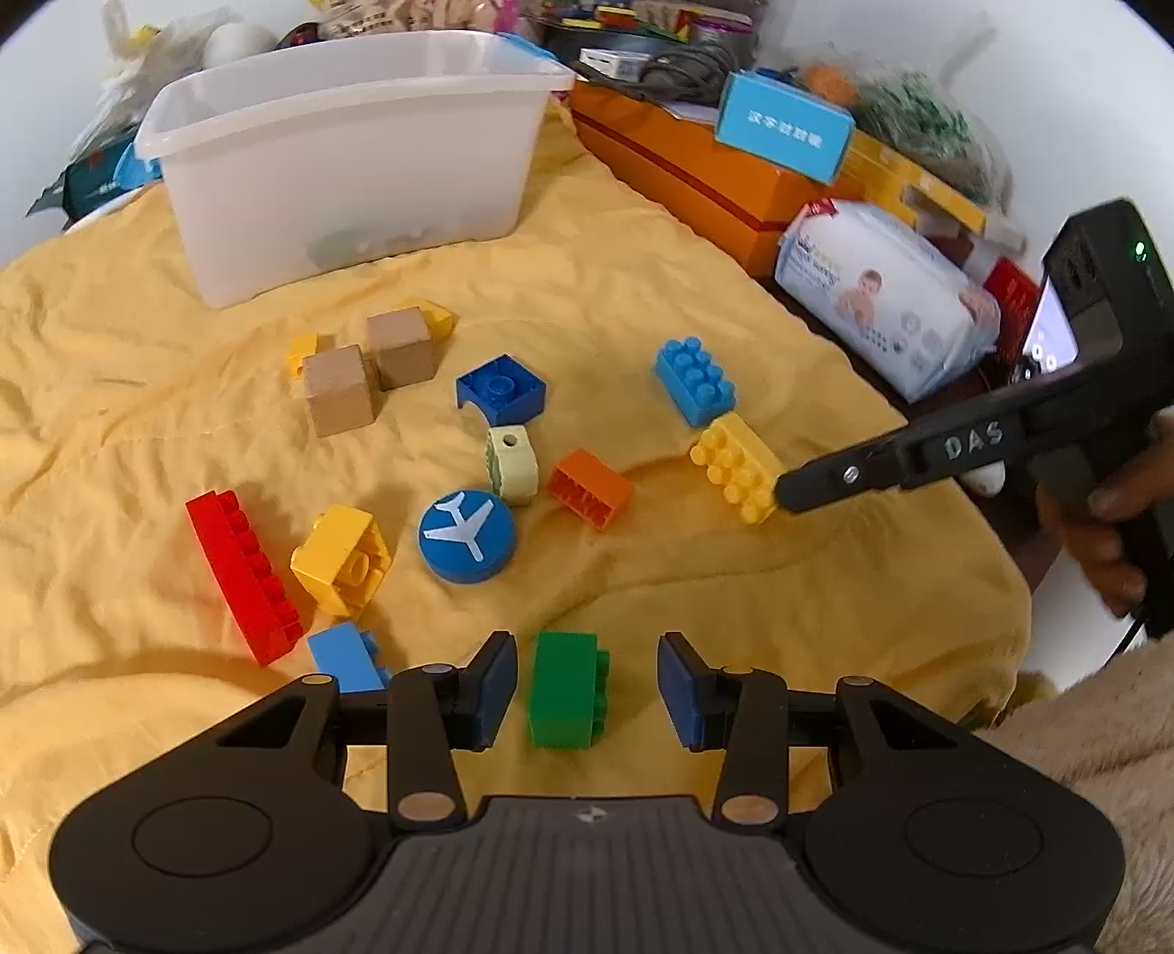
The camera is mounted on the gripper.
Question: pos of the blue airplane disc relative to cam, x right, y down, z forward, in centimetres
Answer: (-4.6, 0.6, 20.7)

